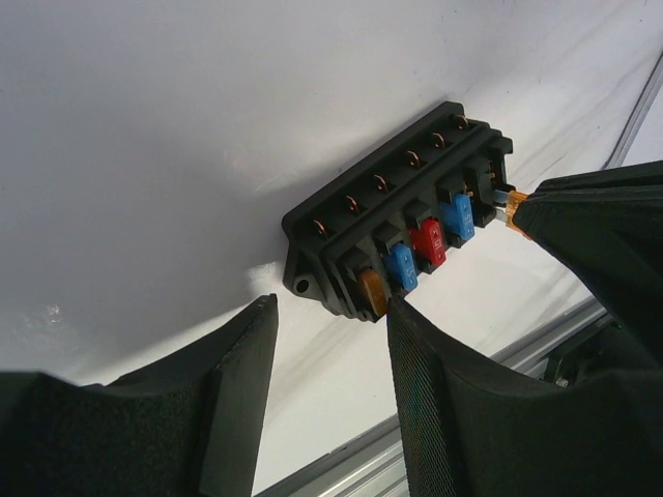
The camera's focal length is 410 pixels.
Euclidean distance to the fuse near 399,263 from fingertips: 3.3cm
